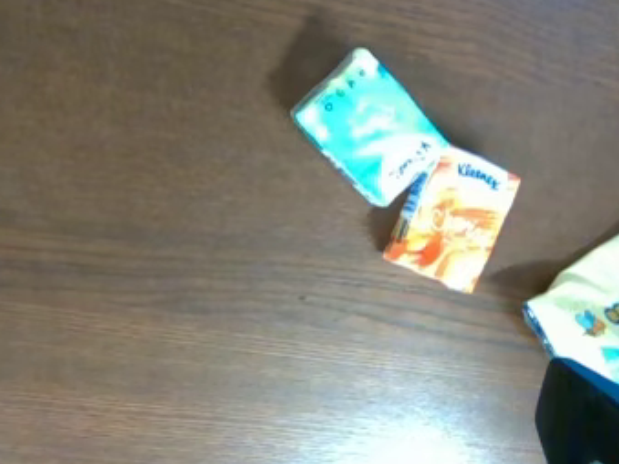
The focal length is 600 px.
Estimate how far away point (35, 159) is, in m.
0.32
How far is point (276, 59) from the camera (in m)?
0.34
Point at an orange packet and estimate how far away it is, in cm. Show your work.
Pixel: (459, 203)
Edges: (427, 276), (478, 157)
Apparent span = √((478 - 427)² + (276 - 157)²) = 129 px
Physical span ≈ 7.6 cm
Depth = focal length · physical span / apparent span = 600 · 7.6 / 129 = 35.3 cm
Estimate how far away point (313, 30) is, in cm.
34.4
